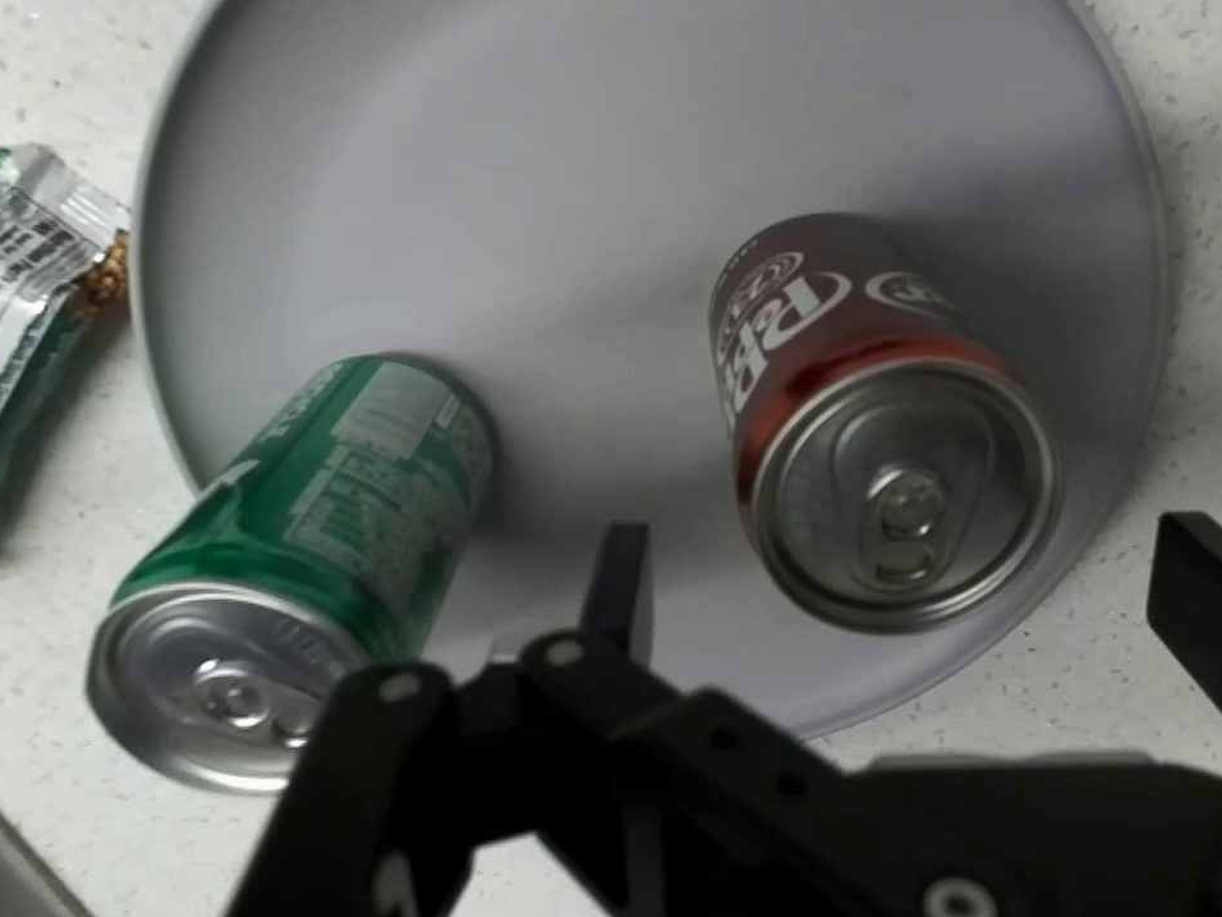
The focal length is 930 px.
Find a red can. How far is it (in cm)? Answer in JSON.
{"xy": [822, 333], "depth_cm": 16.6}
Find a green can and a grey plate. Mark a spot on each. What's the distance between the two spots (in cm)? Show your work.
Green can: at (336, 499), depth ≈ 18.9 cm
Grey plate: at (541, 151), depth ≈ 23.2 cm
Offset in the image plane ≈ 9.0 cm
Depth offset = 23.2 - 18.9 = 4.3 cm
Straight-line distance = √(offset in the image plane² + depth offset²) = √(9.0² + 4.3²) = 10.0 cm
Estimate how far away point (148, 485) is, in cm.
27.4
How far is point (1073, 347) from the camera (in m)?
0.257
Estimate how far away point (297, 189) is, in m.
0.233
